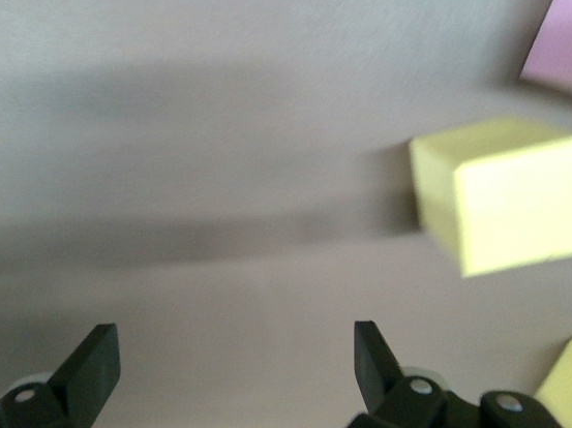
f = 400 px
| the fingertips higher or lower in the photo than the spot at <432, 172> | lower |
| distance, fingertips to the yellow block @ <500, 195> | 14 cm |
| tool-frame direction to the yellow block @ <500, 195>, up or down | up |
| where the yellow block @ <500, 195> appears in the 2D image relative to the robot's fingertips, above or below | above |
